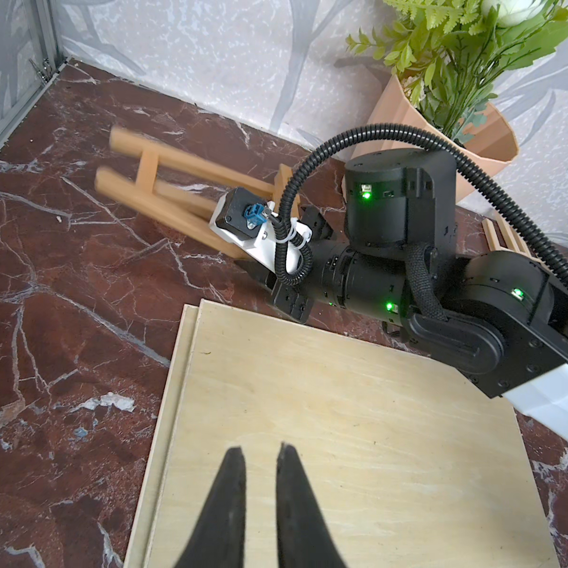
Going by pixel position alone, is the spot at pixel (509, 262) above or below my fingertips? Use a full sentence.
The spot at pixel (509, 262) appears above the fingertips in the camera image.
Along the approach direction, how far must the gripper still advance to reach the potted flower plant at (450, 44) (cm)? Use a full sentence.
Along where the gripper points, the separation between its tips and the potted flower plant at (450, 44) is 36 centimeters.
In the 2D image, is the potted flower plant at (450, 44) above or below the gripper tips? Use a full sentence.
The potted flower plant at (450, 44) appears above the gripper tips in the 2D image.
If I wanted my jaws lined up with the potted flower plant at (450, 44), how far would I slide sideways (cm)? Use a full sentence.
The lateral move that lines the hand up with the potted flower plant at (450, 44) is 21 centimeters to the right.
